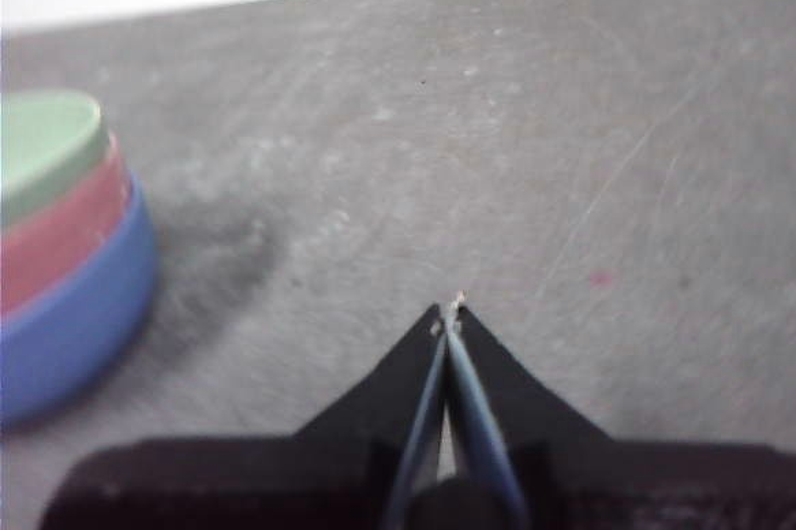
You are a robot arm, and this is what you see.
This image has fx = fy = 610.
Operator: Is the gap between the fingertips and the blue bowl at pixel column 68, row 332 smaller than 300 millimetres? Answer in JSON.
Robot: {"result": true}
